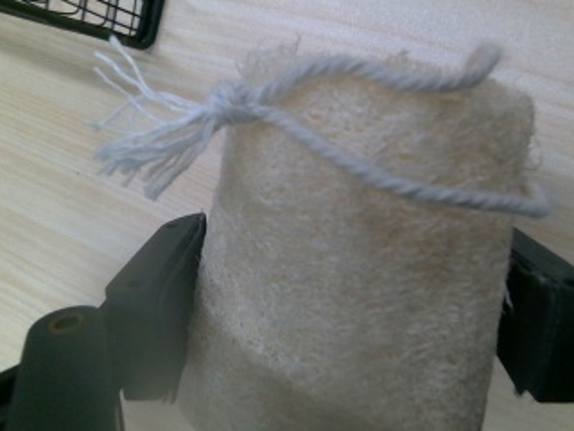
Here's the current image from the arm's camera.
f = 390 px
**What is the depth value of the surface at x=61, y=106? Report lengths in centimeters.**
16.9 cm

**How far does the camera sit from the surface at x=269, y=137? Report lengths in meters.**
0.064 m

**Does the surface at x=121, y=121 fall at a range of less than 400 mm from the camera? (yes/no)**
Yes

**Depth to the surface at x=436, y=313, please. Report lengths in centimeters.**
6.4 cm

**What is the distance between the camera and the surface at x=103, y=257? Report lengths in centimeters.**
18.0 cm

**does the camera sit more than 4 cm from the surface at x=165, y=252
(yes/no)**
Yes

